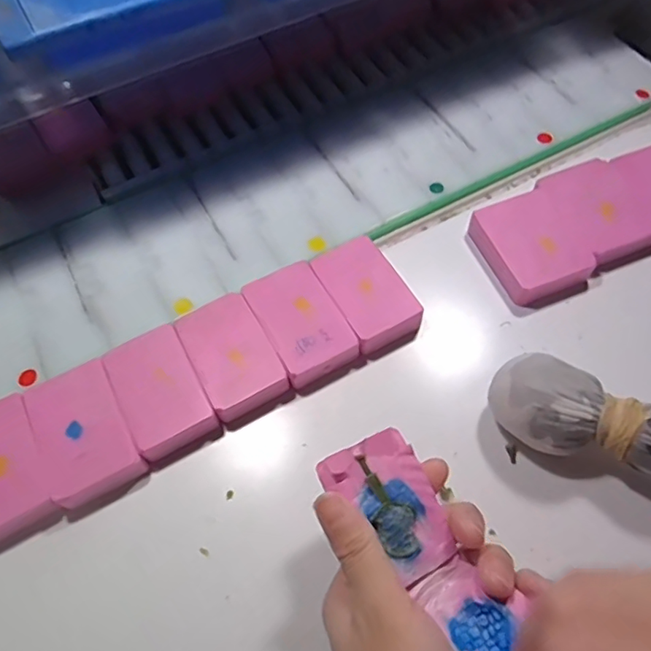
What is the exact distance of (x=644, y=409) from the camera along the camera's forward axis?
0.823 feet

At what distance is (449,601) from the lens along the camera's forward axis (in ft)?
0.713

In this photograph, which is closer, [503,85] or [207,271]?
[207,271]

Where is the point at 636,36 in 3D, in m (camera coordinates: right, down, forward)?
(0.281, -0.261, 0.476)

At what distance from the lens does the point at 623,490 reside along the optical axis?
27.3cm

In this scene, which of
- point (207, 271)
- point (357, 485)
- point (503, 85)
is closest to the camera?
point (357, 485)

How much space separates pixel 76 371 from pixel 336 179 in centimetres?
21.1

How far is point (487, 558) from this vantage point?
0.214m

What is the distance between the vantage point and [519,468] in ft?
0.924

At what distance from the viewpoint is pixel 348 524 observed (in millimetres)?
215

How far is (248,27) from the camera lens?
0.317m

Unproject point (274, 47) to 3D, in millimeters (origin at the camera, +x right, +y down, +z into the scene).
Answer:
(-41, -228, 441)

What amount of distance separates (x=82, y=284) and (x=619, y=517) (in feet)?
1.111

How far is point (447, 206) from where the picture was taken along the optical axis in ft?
1.221

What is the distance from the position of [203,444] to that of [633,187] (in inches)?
12.57

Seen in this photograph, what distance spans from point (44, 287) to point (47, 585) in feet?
0.582

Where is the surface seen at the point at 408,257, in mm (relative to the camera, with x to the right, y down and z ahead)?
(84, -69, 535)

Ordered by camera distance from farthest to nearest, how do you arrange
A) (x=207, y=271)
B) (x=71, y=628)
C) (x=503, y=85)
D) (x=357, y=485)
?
(x=503, y=85) → (x=207, y=271) → (x=71, y=628) → (x=357, y=485)

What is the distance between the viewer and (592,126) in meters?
0.395

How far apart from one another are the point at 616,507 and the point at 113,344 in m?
0.293

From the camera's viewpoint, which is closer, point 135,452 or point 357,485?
point 357,485

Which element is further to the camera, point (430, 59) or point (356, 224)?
point (430, 59)

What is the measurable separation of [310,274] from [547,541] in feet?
0.639
